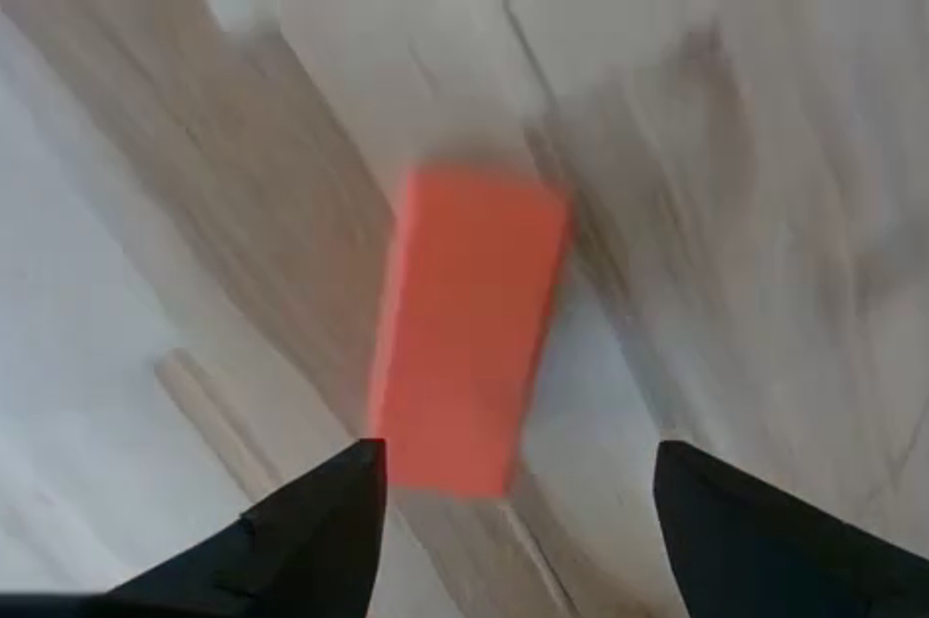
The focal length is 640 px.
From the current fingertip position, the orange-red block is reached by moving 0.5 inches left, 0.8 inches up and 0.9 inches forward.
